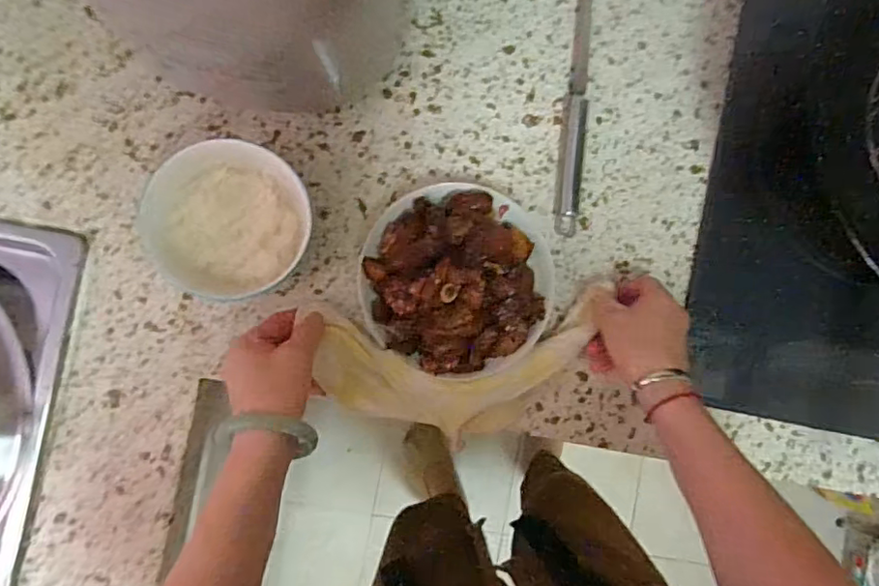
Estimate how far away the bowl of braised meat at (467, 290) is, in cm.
48.6
